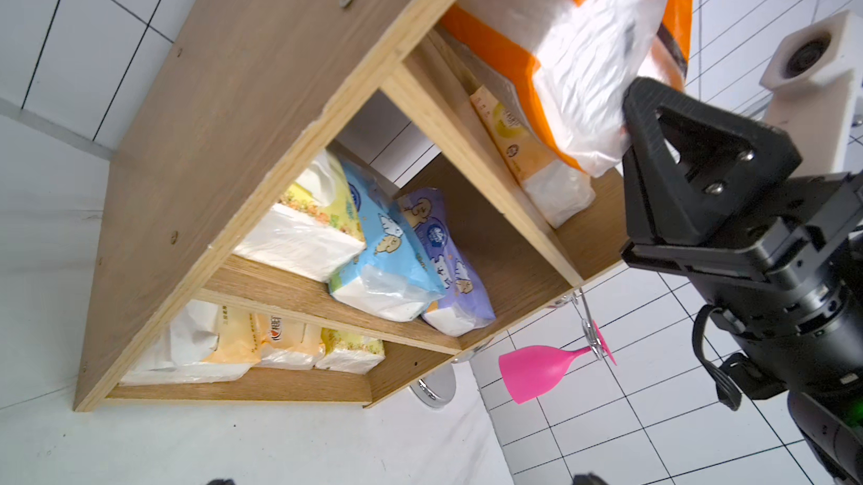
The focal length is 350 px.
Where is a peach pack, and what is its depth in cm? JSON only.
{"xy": [527, 155], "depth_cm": 30.6}
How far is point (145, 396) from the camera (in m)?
0.28
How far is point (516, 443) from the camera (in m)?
0.82
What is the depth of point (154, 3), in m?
0.32
